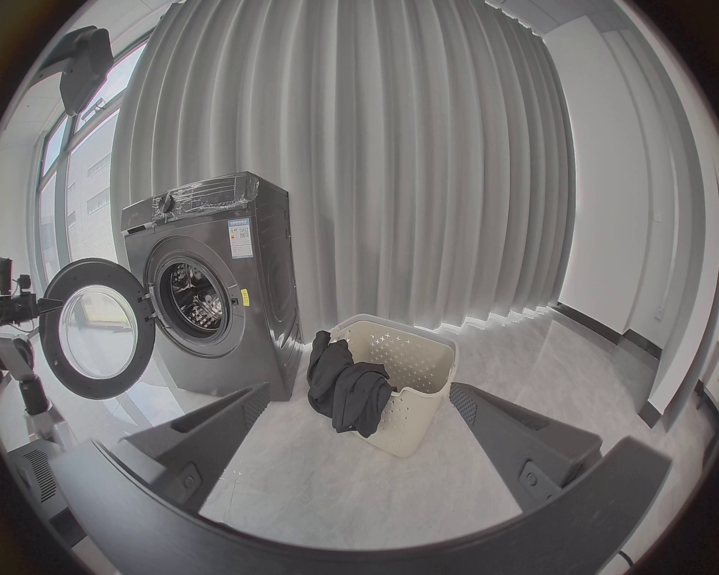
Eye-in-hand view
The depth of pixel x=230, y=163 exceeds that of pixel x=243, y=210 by 31.8 cm.
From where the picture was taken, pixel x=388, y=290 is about 108.2 cm away.
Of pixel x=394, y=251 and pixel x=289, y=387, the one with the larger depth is pixel x=394, y=251.
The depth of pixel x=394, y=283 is 110.2 cm.
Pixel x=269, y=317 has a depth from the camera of 59.1 cm.
